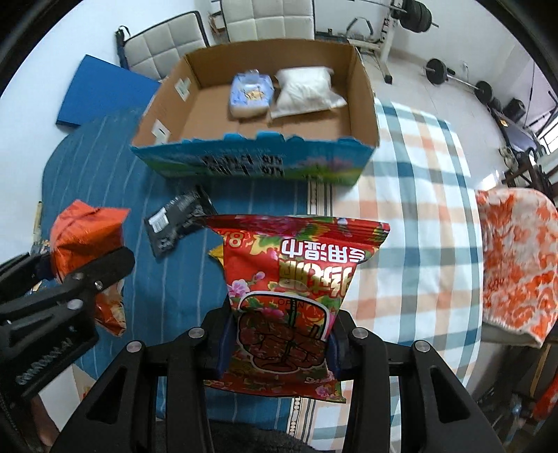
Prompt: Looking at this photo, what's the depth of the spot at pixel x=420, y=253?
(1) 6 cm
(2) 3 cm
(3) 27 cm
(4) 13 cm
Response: (3)

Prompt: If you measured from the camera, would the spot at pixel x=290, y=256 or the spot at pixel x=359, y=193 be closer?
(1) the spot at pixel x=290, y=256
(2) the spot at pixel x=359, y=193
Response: (1)

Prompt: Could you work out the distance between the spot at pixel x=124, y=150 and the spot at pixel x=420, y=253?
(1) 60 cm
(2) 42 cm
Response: (1)

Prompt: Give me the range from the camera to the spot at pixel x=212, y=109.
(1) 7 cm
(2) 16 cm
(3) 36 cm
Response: (3)

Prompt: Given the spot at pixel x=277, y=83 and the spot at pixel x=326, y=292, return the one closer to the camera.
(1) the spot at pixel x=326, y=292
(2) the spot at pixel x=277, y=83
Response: (1)

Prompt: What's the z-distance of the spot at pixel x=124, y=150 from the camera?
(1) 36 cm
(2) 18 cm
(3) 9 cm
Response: (1)

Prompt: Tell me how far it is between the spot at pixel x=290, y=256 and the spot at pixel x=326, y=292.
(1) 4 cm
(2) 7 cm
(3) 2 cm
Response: (3)

